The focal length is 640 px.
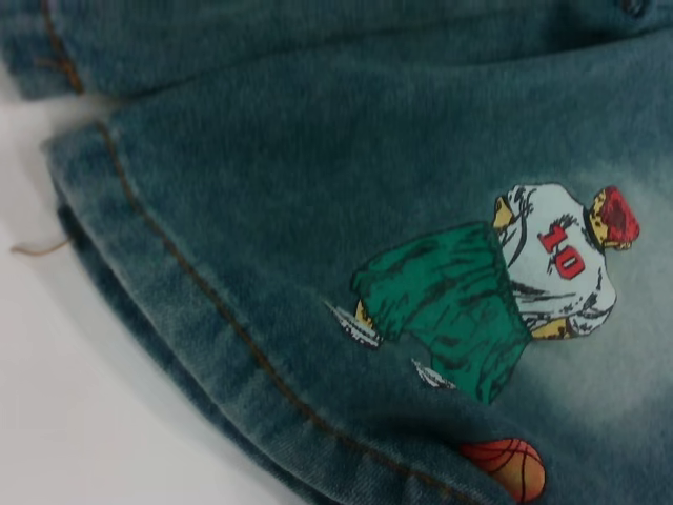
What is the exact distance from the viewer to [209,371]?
16.7cm

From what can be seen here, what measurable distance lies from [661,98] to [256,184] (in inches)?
7.71

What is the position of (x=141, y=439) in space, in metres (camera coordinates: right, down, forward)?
(-0.046, 0.045, 0.158)

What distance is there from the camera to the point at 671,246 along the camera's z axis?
0.893 ft

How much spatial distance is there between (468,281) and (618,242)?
3.26 inches

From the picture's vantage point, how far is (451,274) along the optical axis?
0.208m

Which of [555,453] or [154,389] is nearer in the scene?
[154,389]

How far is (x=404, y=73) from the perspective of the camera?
8.07 inches

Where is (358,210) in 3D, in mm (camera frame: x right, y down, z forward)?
(9, -14, 195)

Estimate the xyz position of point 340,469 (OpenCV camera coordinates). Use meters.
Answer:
(0.003, 0.058, 0.175)

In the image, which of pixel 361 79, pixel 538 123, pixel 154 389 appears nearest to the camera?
pixel 154 389

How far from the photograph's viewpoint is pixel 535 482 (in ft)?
0.672

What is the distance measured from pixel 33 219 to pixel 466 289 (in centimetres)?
13.0

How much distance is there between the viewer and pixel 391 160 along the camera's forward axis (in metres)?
0.204

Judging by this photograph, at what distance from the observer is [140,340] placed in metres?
0.162

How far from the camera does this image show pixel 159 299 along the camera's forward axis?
16.4 cm

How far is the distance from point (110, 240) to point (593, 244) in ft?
0.586

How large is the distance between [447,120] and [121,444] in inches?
5.53

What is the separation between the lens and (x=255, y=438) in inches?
6.63

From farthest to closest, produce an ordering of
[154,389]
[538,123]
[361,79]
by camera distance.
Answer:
[538,123], [361,79], [154,389]

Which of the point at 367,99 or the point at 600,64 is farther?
the point at 600,64

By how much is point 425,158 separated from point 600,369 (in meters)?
0.102
